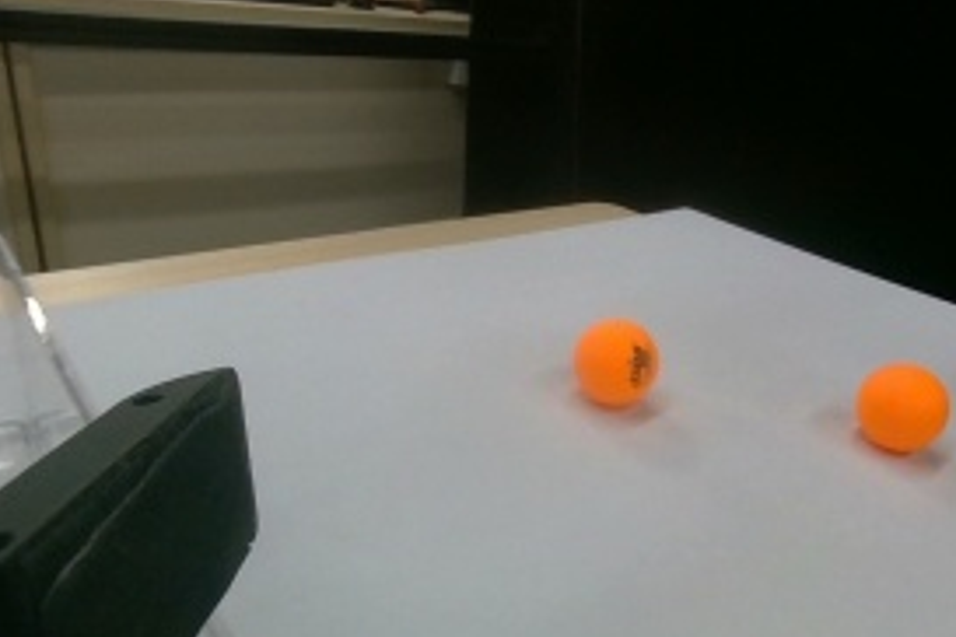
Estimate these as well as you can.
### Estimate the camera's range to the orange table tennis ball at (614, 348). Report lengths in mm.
342 millimeters

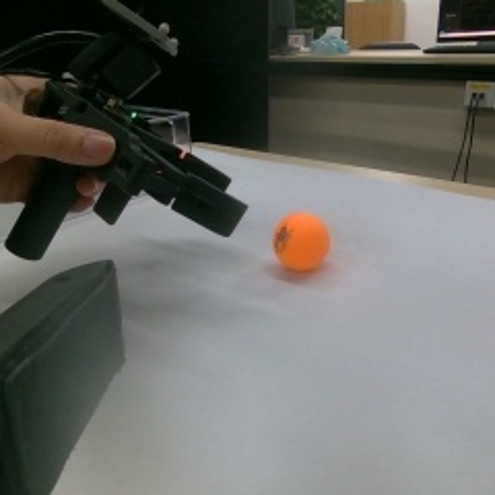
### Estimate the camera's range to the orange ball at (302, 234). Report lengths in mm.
296 millimeters

